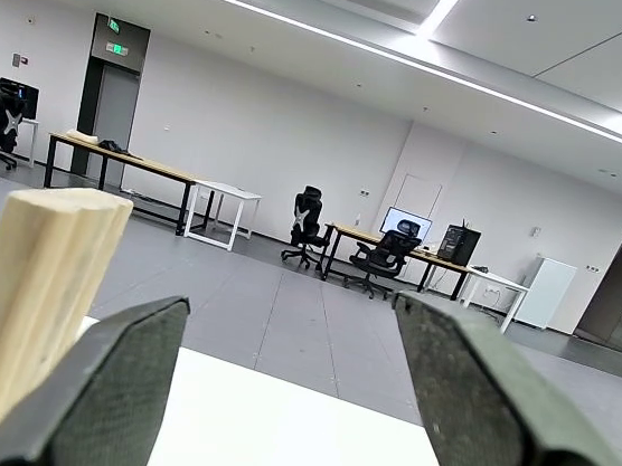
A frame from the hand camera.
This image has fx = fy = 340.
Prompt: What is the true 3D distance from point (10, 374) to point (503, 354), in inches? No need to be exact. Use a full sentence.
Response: The actual distance between point (10, 374) and point (503, 354) is close to 6 inches.

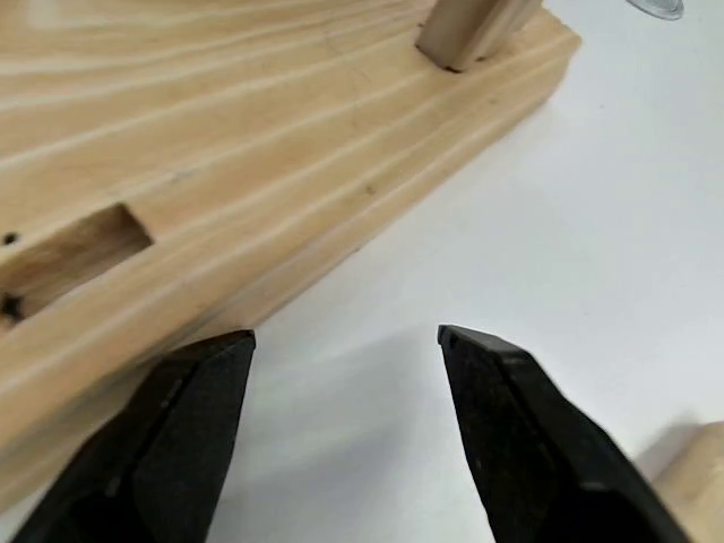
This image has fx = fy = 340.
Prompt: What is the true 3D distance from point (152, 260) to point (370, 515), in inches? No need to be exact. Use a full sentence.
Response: The actual distance between point (152, 260) and point (370, 515) is close to 3 inches.

